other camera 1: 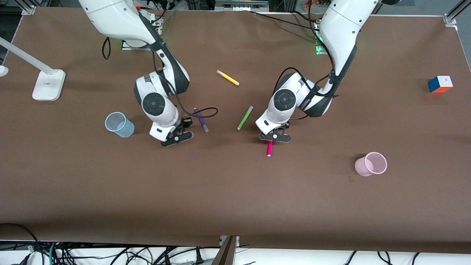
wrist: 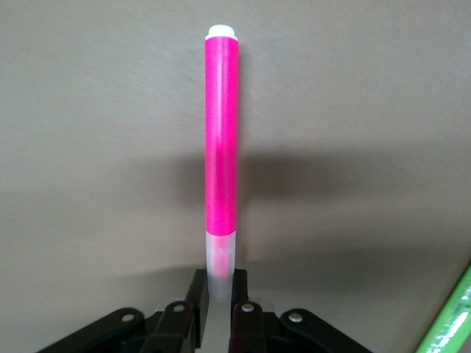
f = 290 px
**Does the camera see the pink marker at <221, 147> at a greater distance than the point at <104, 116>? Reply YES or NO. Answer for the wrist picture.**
NO

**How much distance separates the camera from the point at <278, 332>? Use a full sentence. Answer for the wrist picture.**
The picture puts the point at <278, 332> at a depth of 109 millimetres.

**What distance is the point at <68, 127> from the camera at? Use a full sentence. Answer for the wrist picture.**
The picture puts the point at <68, 127> at a depth of 150 millimetres.

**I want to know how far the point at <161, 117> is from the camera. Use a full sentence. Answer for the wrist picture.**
The camera sees the point at <161, 117> at a depth of 147 millimetres.

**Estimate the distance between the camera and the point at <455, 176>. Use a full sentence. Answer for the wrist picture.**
The point at <455, 176> appears at a camera distance of 154 millimetres.

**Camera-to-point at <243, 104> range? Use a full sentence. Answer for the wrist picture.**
The z-distance from the camera to the point at <243, 104> is 146 millimetres.

